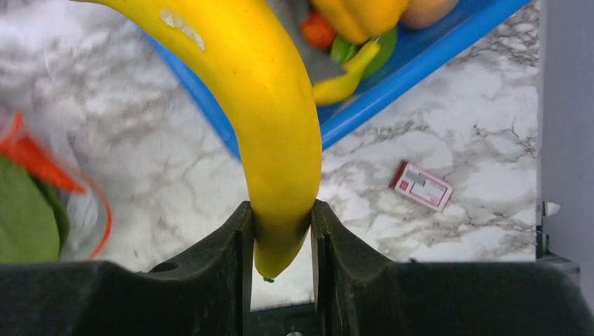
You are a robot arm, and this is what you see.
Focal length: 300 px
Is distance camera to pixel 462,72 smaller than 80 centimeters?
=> Yes
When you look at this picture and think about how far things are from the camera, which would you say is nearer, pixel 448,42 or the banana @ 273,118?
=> Of pixel 448,42 and the banana @ 273,118, the camera is closer to the banana @ 273,118.
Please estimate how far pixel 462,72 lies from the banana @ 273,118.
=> The 3D distance between pixel 462,72 and the banana @ 273,118 comes to 35.2 centimeters.
